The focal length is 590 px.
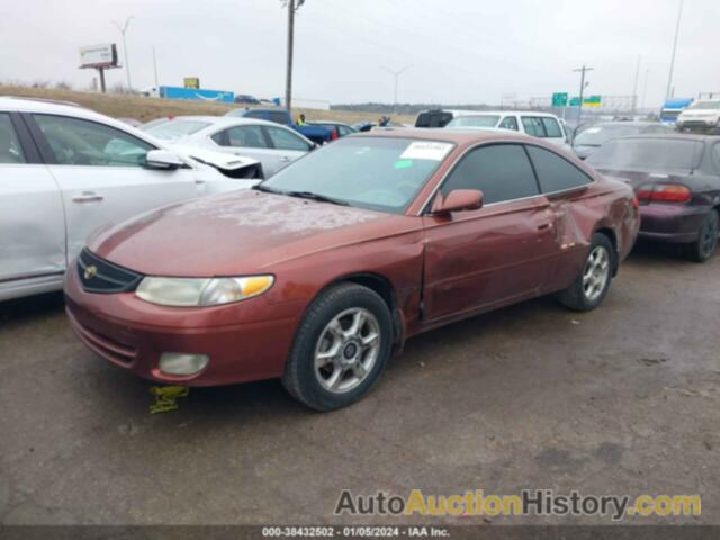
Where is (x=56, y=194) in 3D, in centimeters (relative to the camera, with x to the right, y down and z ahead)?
(-217, -54, 421)

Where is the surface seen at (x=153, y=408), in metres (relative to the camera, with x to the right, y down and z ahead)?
(-1.11, 0.75, 3.16)

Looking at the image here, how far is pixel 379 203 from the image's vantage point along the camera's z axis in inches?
143

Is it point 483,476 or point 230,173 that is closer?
point 483,476

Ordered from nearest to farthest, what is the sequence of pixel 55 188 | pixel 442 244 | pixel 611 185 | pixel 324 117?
1. pixel 442 244
2. pixel 55 188
3. pixel 611 185
4. pixel 324 117

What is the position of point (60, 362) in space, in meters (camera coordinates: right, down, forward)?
(-1.89, 0.59, 3.71)

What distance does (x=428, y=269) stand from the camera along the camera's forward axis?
3512 millimetres

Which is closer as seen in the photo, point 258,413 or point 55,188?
point 258,413

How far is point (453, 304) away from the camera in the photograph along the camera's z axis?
3.74 meters

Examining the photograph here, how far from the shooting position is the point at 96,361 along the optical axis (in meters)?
3.71

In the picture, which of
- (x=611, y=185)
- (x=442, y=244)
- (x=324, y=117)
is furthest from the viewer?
(x=324, y=117)

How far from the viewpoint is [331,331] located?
312cm

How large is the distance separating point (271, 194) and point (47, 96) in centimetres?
3902

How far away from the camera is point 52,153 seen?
431 cm

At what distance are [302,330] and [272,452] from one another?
1.99 feet

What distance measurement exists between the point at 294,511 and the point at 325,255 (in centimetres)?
123

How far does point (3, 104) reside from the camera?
4211mm

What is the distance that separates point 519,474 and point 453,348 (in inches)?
58.2

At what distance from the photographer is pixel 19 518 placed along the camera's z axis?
2361 millimetres

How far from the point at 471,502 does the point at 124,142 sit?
153 inches

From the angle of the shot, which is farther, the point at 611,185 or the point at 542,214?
the point at 611,185

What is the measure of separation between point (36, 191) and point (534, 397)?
3606 mm

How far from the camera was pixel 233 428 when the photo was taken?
3053 millimetres
